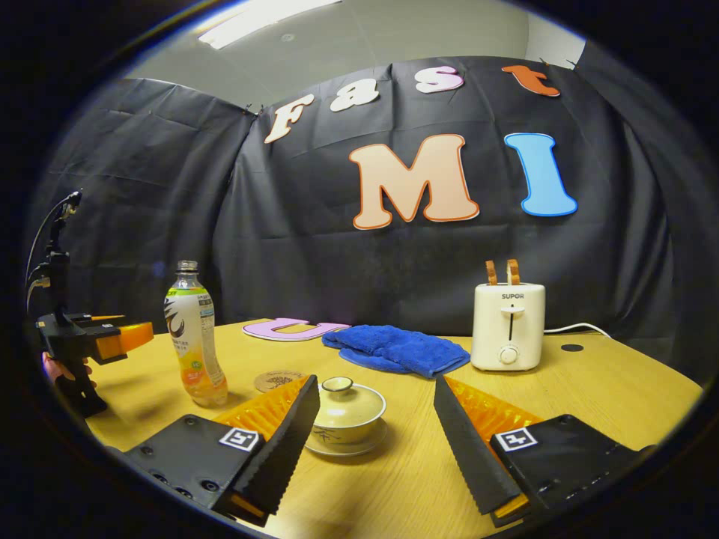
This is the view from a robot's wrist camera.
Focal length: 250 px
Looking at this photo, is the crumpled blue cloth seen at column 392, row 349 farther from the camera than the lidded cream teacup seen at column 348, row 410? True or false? true
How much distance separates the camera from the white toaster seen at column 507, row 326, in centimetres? 34.6 centimetres
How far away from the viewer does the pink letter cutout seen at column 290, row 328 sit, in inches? 32.1 inches
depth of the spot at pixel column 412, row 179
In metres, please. 0.690 metres
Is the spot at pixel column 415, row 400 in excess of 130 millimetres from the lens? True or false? true
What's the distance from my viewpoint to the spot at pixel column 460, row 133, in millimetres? 616 millimetres
